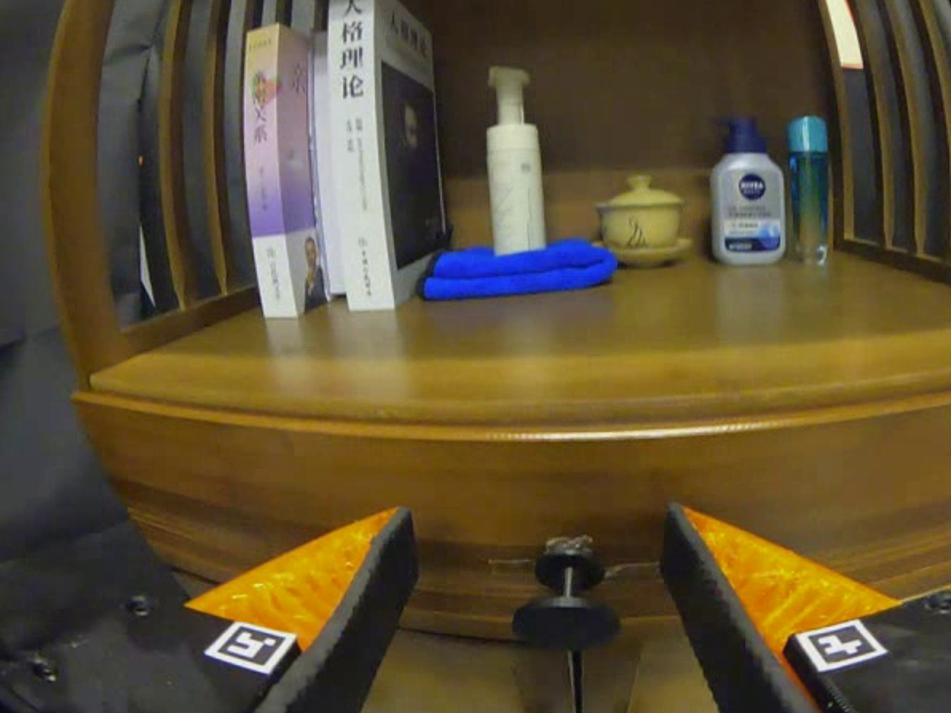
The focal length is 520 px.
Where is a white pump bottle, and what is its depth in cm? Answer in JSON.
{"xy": [514, 171], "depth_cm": 38.3}
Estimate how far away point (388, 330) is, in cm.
27.5
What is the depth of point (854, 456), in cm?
15.5
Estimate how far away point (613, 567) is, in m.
0.168
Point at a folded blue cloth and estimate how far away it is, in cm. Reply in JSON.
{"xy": [520, 271], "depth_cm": 34.7}
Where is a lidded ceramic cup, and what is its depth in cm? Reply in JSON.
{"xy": [642, 222], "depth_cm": 39.4}
